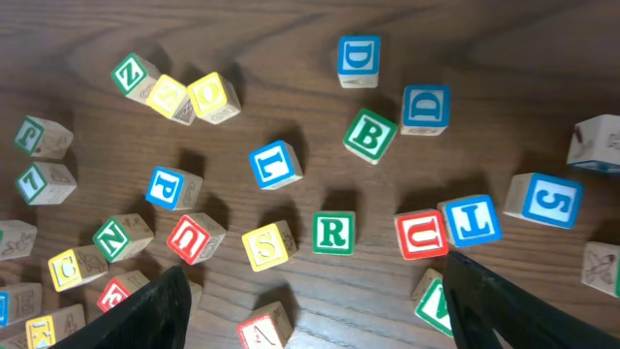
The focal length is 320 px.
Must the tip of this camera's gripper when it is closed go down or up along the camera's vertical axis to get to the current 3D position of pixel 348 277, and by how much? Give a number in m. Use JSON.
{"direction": "down", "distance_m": 0.050}

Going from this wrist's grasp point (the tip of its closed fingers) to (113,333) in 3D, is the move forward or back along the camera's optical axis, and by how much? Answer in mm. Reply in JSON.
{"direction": "back", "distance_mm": 33}

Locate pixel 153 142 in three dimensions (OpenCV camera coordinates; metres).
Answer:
(-0.148, -0.029, 0.302)

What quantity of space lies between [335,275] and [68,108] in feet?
1.056

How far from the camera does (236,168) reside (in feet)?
0.923

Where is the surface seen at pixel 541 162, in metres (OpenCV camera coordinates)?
(0.173, -0.008, 0.230)

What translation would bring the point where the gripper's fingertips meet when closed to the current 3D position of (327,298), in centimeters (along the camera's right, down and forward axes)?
(1.7, 6.7, 16.1)

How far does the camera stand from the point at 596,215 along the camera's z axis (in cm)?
22.0

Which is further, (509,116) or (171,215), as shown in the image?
(171,215)

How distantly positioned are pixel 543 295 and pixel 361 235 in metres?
0.135

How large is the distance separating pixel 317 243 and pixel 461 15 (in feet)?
0.702

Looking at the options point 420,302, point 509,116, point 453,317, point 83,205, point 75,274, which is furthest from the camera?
point 83,205

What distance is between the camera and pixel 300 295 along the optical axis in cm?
26.0

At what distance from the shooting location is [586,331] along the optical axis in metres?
0.054

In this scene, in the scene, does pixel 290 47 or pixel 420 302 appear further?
pixel 290 47

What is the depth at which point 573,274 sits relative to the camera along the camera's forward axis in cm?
22.0

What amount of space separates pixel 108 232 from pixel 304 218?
17.1 centimetres

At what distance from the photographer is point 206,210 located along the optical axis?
0.284m

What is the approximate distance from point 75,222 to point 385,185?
12.03 inches

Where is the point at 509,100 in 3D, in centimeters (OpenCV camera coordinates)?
(15.4, -5.5, 23.8)

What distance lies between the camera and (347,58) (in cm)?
23.6

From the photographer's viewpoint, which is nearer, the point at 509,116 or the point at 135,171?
the point at 509,116

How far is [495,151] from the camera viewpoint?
23.7cm

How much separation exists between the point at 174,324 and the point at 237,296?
199mm

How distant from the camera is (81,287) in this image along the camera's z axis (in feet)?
1.007

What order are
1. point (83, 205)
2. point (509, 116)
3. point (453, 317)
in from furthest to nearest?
point (83, 205) → point (509, 116) → point (453, 317)

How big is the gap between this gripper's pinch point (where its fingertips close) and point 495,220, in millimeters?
167
